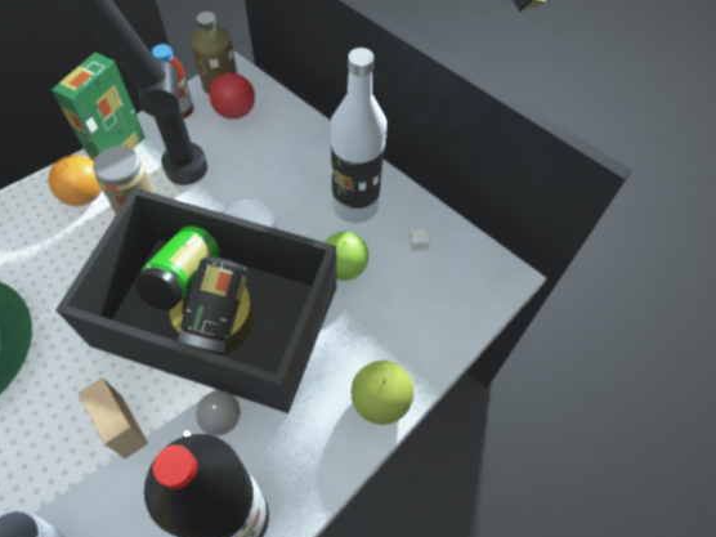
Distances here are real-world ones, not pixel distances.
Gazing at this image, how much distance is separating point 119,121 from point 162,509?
0.667 metres

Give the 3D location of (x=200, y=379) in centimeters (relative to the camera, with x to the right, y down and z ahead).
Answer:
(-21.0, 14.7, 79.8)

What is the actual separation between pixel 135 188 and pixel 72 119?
0.179 metres

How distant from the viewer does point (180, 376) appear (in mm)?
820

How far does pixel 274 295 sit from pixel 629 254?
117.0 cm

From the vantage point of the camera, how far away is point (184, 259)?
775 mm

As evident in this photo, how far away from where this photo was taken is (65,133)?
1310mm

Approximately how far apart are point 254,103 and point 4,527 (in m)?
0.723

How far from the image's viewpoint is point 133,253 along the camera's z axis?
864 millimetres

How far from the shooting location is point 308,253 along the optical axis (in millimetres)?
814

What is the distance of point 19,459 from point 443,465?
898 millimetres

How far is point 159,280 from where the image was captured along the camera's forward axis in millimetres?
744

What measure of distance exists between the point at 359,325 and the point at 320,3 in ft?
1.689

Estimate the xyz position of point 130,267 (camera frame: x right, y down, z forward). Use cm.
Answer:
(-33.1, -0.2, 86.9)

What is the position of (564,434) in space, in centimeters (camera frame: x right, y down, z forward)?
(48.2, 38.7, 141.9)

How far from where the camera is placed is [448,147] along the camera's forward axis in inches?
37.78

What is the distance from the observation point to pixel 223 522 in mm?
522

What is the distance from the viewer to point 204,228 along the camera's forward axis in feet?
2.785
